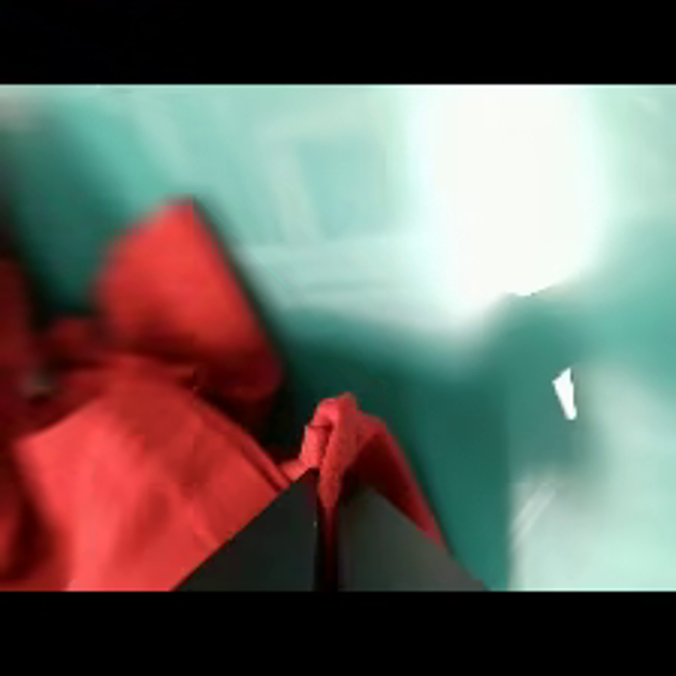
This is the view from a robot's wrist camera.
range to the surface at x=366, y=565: 11 cm
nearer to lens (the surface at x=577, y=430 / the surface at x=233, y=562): the surface at x=233, y=562
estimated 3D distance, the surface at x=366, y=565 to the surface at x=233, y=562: 2 cm
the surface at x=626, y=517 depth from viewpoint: 19 cm
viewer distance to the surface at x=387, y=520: 13 cm
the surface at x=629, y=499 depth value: 18 cm
